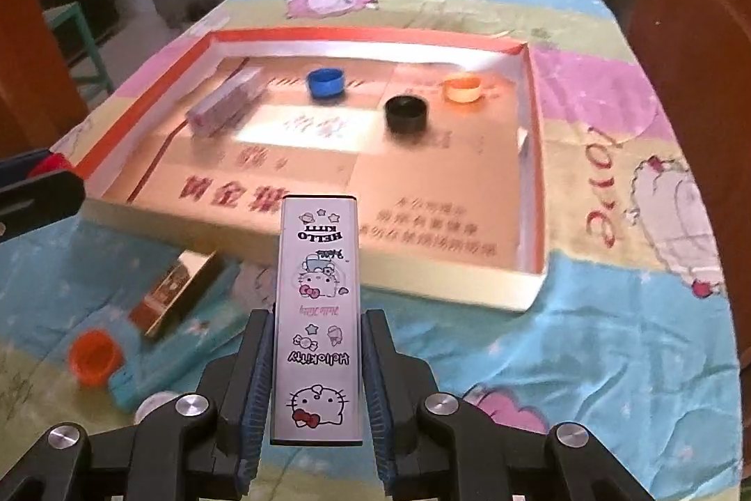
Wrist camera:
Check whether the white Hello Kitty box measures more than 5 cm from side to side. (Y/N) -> N
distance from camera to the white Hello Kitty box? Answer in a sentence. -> The estimated depth of the white Hello Kitty box from the camera is 12 cm.
